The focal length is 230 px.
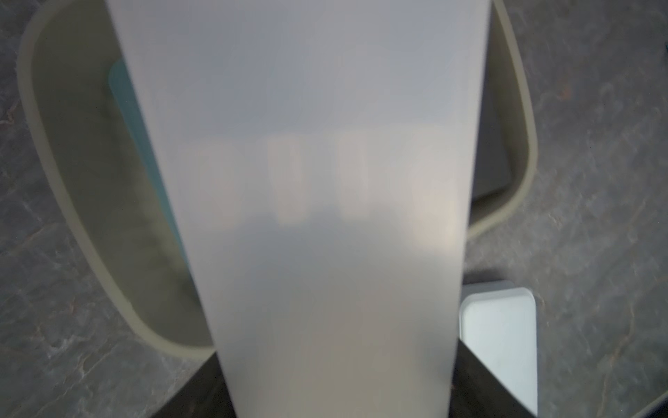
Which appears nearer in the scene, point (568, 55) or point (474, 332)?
point (474, 332)

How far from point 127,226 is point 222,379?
18.6 centimetres

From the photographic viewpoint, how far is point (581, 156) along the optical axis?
0.282 m

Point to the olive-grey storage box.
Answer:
[37, 126]

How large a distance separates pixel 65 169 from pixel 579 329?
20.73 inches

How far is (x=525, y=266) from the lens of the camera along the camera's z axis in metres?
0.276

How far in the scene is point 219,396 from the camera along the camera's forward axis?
64mm

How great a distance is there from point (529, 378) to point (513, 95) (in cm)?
26.6

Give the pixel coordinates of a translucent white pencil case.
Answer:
[325, 180]

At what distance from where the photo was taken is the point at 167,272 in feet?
0.665

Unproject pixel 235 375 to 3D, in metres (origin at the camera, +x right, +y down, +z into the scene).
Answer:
(-0.026, 0.041, 0.060)

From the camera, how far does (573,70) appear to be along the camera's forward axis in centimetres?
27.7

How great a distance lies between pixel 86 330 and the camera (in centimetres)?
21.8

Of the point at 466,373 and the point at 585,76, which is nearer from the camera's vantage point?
the point at 466,373

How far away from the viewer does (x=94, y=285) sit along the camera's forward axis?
0.218 meters

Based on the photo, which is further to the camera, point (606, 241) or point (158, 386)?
point (606, 241)

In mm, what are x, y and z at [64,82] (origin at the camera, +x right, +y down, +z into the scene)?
(-196, -83, 169)

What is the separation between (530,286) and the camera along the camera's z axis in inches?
10.93

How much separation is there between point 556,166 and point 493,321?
188 mm
